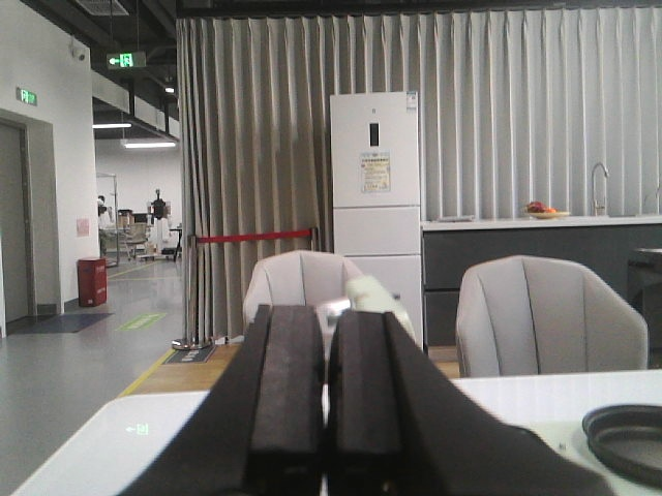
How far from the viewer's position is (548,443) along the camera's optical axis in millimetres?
549

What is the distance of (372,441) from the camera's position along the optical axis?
78 mm

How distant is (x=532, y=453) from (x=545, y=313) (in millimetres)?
1456

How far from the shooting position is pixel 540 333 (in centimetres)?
139.3

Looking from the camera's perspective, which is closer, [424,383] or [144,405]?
[424,383]

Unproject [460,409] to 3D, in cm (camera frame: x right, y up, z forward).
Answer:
(2.0, -2.8, 7.8)

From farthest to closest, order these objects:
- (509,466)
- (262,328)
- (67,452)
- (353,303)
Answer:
(67,452), (353,303), (262,328), (509,466)

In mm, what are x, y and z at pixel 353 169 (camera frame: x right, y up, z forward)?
(139, 358, 3294)

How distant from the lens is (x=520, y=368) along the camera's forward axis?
137.4 centimetres

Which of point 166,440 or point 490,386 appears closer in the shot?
point 166,440

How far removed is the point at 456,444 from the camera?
71 mm

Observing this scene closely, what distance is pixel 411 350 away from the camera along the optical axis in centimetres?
9.3

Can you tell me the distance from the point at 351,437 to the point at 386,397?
0.036 ft

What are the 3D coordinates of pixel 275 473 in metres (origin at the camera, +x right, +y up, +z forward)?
(-0.008, -0.036, 0.073)

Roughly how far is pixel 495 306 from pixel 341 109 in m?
2.154

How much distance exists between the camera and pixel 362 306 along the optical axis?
0.421 meters

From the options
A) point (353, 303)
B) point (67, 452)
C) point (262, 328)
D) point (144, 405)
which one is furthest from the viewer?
point (144, 405)

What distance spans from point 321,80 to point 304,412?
13.323ft

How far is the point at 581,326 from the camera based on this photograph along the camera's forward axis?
1358 millimetres

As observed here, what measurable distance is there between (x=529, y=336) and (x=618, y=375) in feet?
1.594

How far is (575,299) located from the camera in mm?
1380

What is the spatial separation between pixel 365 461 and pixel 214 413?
0.079ft
